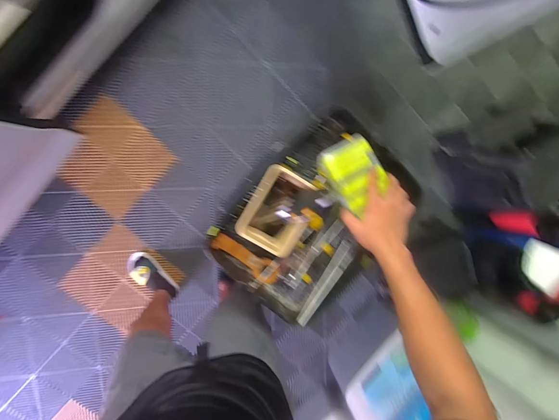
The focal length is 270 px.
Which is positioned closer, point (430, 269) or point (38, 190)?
point (38, 190)

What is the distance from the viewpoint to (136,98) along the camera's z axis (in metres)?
1.148

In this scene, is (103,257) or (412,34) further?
(103,257)

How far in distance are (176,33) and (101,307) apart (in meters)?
1.240

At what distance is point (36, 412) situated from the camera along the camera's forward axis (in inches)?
49.65

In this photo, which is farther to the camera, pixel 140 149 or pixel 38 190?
pixel 140 149

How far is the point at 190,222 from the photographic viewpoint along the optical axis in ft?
4.181

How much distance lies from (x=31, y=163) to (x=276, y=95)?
94.1 cm

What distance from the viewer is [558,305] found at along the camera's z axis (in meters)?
1.088

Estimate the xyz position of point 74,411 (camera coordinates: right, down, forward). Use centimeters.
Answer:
(-98.5, 96.7, 130.9)

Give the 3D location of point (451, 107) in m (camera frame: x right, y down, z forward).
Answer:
(0.926, -0.550, 1.467)

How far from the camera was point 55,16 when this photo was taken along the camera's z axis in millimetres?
818

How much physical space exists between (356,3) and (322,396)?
1.861 metres

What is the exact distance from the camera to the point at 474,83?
135.4 cm

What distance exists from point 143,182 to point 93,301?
585 millimetres

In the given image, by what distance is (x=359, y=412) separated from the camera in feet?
3.418

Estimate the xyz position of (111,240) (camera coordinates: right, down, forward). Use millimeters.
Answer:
(-760, 136, 1236)

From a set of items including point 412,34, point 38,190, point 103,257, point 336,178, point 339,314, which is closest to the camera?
point 336,178

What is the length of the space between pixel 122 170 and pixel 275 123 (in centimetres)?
71.9

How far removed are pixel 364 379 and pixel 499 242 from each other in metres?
0.863

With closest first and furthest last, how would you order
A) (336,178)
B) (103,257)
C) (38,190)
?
(336,178) → (38,190) → (103,257)

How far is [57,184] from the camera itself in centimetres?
114.2

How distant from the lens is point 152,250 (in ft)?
4.207
